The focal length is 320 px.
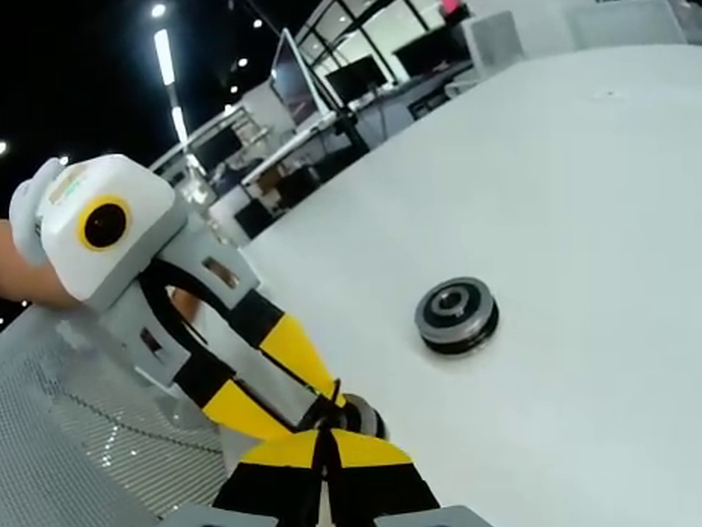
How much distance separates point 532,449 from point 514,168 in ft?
0.854

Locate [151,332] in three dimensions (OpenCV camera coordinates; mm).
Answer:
(-101, 35, 137)

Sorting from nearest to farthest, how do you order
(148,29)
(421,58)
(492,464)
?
(492,464) → (148,29) → (421,58)

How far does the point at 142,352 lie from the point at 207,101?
15.839 ft

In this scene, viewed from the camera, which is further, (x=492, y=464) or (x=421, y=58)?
(x=421, y=58)

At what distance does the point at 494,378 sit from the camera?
128 millimetres

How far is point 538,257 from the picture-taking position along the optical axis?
17.0cm

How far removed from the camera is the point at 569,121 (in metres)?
0.291

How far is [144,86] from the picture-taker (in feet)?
8.189

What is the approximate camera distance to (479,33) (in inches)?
46.03

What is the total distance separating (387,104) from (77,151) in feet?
11.087

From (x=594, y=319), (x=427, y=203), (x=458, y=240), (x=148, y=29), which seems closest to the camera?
(x=594, y=319)

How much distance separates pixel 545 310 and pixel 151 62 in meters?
3.522

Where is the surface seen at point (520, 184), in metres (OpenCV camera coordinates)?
(0.148, -0.068, 0.245)

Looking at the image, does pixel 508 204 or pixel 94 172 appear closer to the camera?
pixel 94 172

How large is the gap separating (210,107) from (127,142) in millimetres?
1372

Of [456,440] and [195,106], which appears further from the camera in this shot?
[195,106]

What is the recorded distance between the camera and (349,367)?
18.4 centimetres

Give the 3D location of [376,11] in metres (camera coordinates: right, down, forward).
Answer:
(0.355, -2.835, 2.763)

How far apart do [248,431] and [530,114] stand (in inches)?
19.33

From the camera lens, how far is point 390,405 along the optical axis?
14.7 cm

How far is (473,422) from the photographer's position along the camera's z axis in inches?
4.59

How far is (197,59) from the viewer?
2.764 meters
